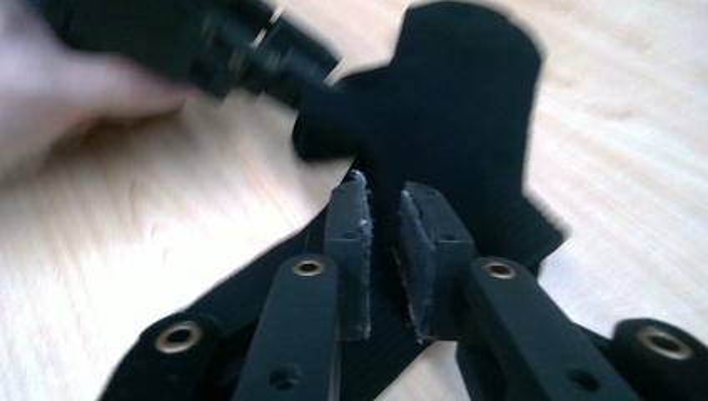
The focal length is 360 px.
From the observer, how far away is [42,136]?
0.158 meters

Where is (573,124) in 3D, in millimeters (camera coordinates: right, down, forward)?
(116, -40, 190)

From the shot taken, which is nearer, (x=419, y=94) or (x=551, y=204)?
(x=551, y=204)

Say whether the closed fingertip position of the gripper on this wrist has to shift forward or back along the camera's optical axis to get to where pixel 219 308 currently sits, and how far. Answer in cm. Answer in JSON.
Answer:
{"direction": "forward", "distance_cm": 1.8}

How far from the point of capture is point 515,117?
0.190m

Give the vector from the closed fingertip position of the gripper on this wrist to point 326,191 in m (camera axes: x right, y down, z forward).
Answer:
(-0.022, -0.011, 0.065)

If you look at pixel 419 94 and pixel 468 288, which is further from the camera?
pixel 419 94

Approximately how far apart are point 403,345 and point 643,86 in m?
0.201

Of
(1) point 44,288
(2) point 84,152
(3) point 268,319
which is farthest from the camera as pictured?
(2) point 84,152

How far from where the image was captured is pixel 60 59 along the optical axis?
0.135 metres

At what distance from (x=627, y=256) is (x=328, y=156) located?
14.1 cm

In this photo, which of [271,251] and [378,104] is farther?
[378,104]

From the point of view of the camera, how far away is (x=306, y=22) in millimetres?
248

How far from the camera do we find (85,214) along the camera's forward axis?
0.179 m

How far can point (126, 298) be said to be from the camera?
0.511 feet

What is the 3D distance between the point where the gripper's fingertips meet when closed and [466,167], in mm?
73

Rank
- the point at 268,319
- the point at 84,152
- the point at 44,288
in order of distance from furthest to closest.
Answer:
the point at 84,152
the point at 44,288
the point at 268,319

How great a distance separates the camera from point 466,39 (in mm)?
211

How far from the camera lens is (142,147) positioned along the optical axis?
0.199 m

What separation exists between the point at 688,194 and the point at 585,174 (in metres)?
0.044

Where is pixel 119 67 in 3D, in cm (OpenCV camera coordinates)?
(-9.4, -5.3, 14.4)

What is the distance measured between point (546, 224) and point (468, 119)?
7.1cm

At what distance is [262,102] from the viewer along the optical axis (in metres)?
0.211

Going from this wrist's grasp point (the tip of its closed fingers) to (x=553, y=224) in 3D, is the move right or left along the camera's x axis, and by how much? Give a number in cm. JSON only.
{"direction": "right", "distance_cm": 6.7}

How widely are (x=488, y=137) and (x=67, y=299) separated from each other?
0.675 feet

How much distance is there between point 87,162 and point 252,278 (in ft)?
0.414

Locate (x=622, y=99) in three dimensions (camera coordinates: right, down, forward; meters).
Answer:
(0.148, -0.055, 0.198)
